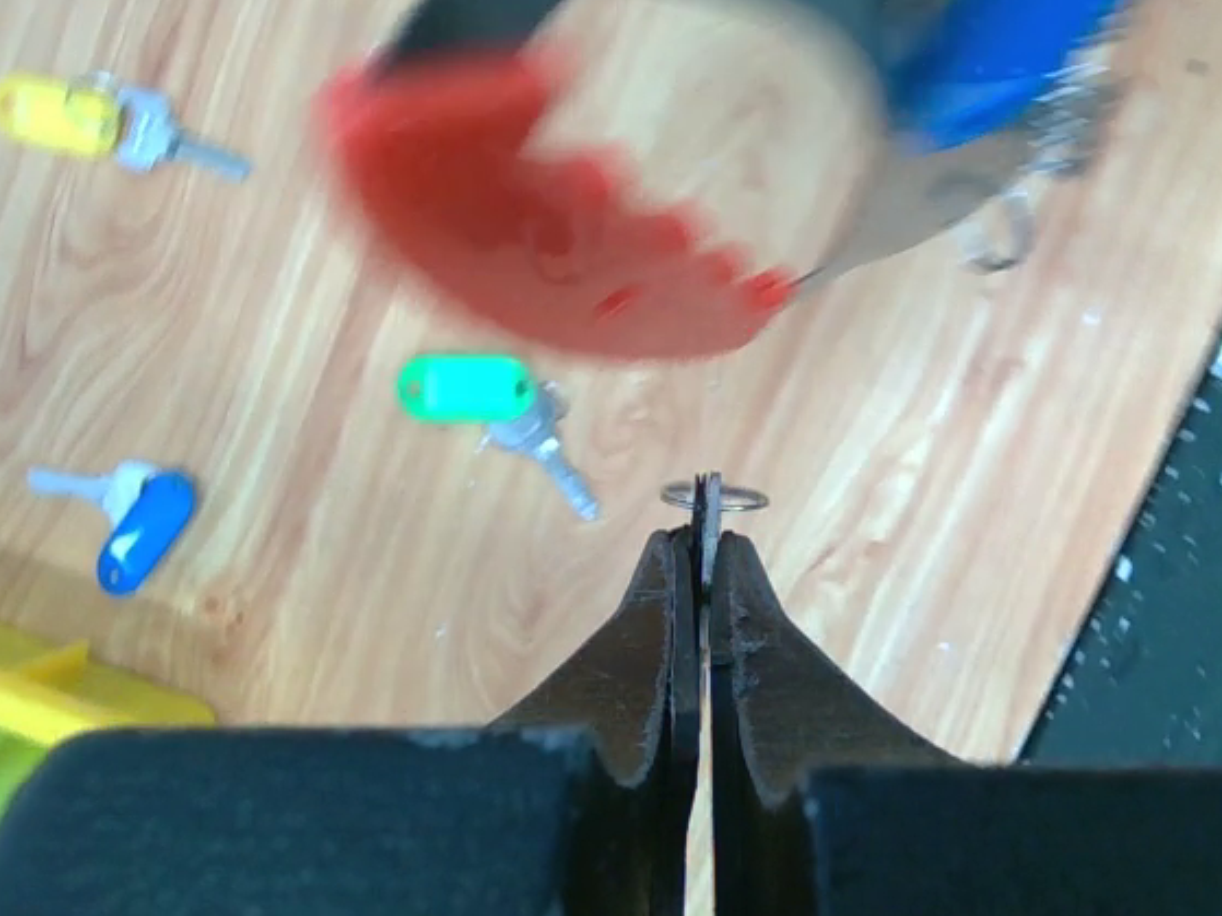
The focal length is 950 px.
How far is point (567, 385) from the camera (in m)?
0.322
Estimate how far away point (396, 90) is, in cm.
7.5
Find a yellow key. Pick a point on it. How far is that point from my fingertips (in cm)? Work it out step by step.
Where the fingertips would meet: pixel (703, 553), depth: about 14.9 cm
Yellow key: pixel (55, 114), depth: about 32.2 cm
Ahead = object depth - fingertip depth = 32.2 - 14.9 = 17.3 cm
Right of the fingertips: about -22.5 cm
Down from the fingertips: about -13.0 cm
Distance = sqrt(ahead^2 + right^2 + down^2) = sqrt(17.3^2 + (-22.5)^2 + (-13.0)^2) = 31.2 cm
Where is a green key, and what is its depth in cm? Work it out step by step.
Pixel: (453, 388)
Opposite edges: (398, 389), (536, 389)
Apparent size = 536 - 398 = 138 px
Real size: about 4.9 cm
Depth = focal length * real size / apparent size = 950 * 4.9 / 138 = 33.7 cm
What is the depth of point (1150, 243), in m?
0.308
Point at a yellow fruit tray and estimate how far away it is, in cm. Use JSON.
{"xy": [16, 683], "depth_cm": 28.3}
